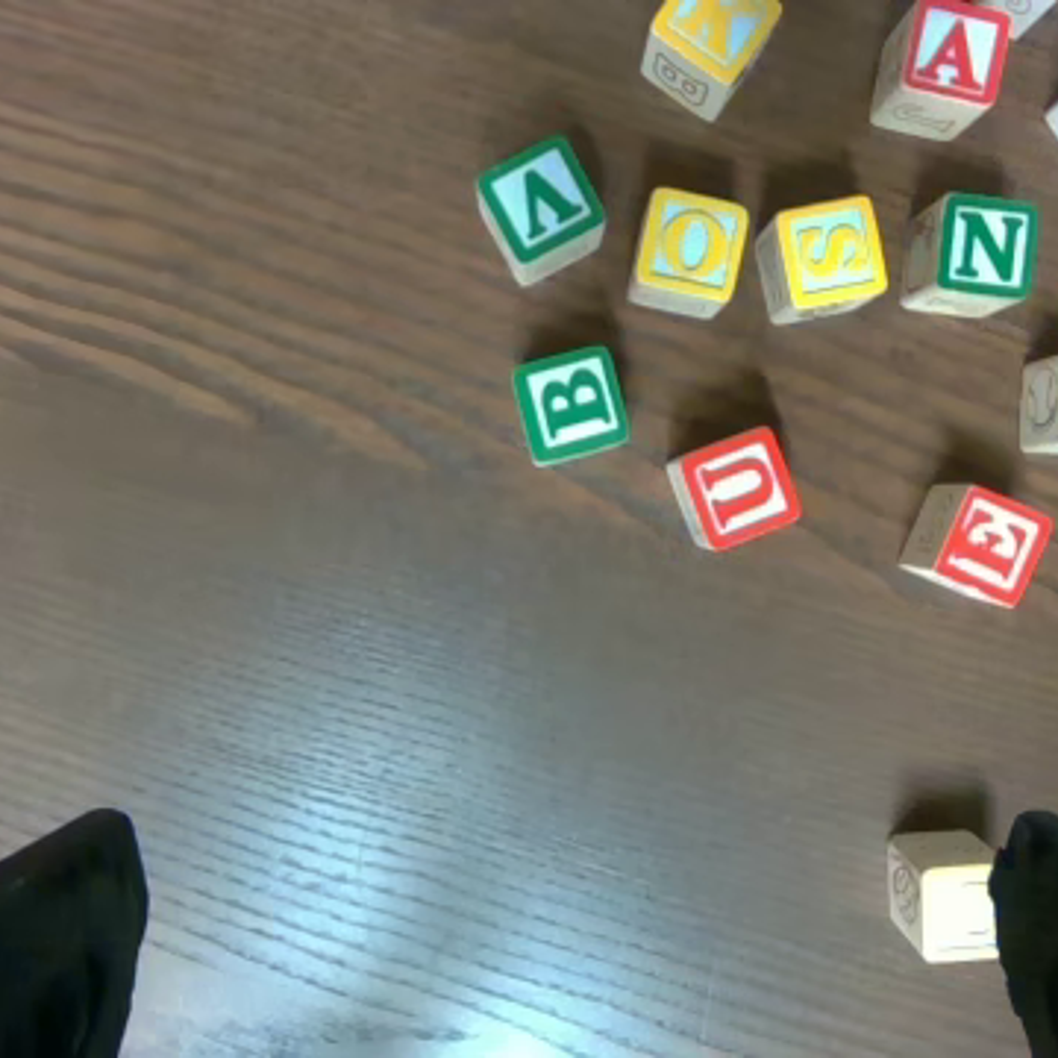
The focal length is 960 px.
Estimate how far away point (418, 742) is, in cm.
32.0
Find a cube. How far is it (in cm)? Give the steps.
Location: (821, 239)
Edges: (810, 208), (831, 312)
Apparent size = sqrt((831 - 810)^2 + (312 - 208)^2) = 106 px
Physical size: about 3.2 cm
Depth = focal length * physical size / apparent size = 960 * 3.2 / 106 = 29.0 cm
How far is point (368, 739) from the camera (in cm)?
31.9
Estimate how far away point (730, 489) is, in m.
0.289
